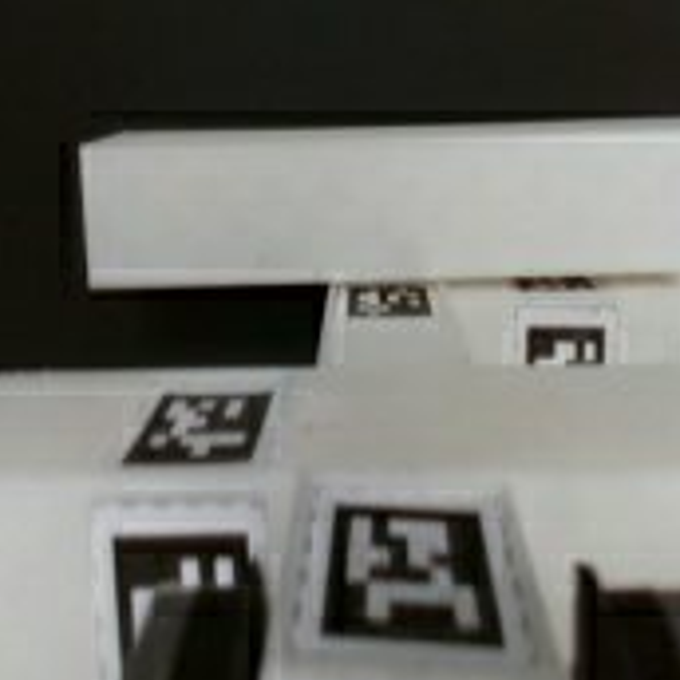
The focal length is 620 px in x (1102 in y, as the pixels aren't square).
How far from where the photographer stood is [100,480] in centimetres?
9.5

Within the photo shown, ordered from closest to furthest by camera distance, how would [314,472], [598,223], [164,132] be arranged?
[314,472] → [598,223] → [164,132]

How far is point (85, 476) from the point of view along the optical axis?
0.096 metres

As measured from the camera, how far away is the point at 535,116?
0.178 meters

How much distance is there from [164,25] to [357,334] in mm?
82

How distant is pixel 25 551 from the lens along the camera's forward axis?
97mm

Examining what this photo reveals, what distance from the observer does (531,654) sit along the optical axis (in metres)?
0.061

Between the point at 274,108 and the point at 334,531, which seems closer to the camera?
the point at 334,531

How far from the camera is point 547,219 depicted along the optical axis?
15.5cm

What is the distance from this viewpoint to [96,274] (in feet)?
0.529

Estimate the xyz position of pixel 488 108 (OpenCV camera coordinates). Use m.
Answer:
(0.043, -0.038, 0.178)

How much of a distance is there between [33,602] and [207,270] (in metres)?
0.071

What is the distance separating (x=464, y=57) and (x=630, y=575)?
0.108 meters

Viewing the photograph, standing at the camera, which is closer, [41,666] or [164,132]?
[41,666]

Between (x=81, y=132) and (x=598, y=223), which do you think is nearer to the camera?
(x=598, y=223)

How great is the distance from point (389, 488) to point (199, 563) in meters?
0.030

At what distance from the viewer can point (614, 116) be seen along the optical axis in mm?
176

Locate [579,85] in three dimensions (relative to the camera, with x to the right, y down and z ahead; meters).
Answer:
(0.069, -0.042, 0.176)

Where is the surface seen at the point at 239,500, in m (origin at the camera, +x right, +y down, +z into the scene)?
(-0.015, 0.013, 0.094)

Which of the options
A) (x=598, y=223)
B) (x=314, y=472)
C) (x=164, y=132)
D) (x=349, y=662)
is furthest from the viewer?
(x=164, y=132)

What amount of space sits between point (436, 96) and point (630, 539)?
0.105m

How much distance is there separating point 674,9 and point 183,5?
0.458 feet

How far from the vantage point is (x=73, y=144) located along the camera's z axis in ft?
0.613
